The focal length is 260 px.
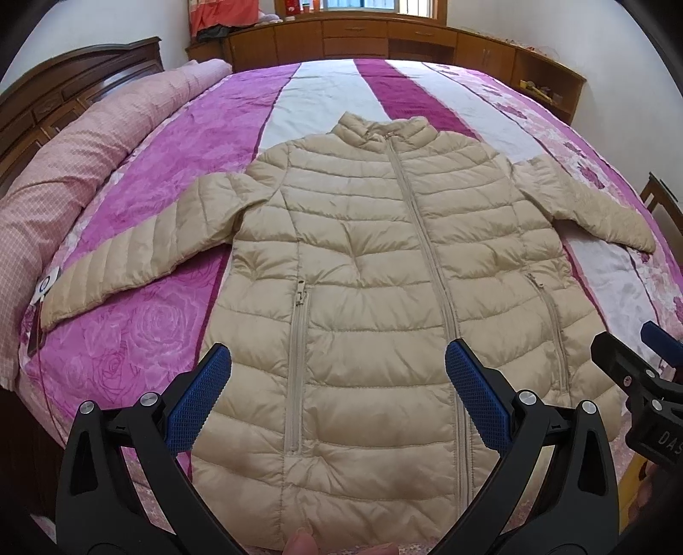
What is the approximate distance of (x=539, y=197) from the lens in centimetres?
28.2

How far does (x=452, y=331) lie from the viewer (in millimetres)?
199

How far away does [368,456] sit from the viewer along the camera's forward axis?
15.2cm

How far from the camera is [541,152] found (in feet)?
1.394

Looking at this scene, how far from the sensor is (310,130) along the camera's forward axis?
0.473 metres

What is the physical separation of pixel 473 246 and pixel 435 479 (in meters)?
0.230

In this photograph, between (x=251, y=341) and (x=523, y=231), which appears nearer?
(x=251, y=341)

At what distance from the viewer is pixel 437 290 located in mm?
227

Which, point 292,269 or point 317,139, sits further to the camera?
point 317,139

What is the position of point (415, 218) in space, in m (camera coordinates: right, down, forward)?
(0.091, -0.064, 0.292)

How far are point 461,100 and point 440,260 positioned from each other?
0.681m

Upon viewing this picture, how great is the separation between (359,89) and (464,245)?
0.664 meters

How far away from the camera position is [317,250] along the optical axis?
0.268 meters

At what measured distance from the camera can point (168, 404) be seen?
6.3 cm

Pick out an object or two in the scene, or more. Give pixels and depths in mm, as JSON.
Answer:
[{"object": "quilted jacket", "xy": [367, 273], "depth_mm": 248}, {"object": "velvety bedspread", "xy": [141, 325], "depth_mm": 233}]

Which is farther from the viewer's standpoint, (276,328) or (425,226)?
(425,226)

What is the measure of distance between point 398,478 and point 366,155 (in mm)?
411

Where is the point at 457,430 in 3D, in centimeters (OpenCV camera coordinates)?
(8.8, 11.6, 15.3)
